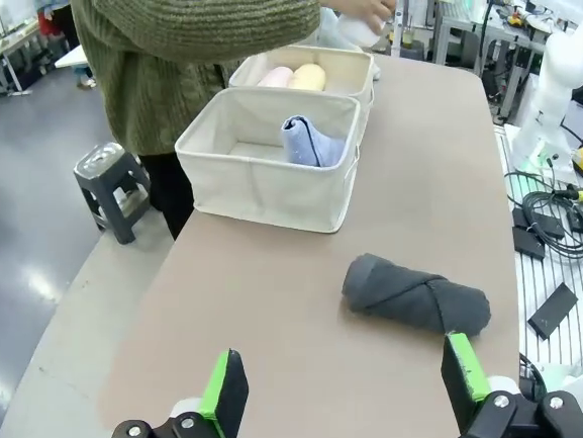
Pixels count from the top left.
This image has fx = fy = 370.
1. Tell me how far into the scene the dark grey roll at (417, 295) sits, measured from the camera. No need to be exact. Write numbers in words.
forty-seven centimetres
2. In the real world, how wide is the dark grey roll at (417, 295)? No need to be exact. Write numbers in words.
eight centimetres
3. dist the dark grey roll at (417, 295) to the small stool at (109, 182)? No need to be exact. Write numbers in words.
one hundred fifty-six centimetres
